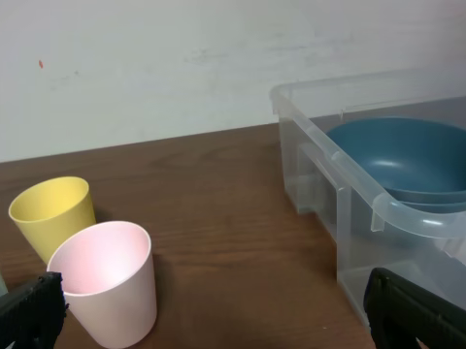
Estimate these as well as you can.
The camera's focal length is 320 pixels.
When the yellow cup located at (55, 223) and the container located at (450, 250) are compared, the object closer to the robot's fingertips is the container.
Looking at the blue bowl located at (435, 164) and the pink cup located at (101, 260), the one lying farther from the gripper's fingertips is the blue bowl.
